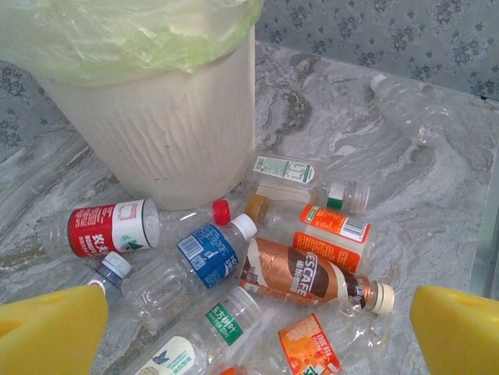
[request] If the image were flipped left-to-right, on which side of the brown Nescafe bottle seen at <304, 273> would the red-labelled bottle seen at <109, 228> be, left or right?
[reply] right
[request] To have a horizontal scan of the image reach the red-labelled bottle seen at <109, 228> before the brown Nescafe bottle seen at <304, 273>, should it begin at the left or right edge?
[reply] left
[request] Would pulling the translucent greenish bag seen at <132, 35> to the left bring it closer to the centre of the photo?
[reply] no
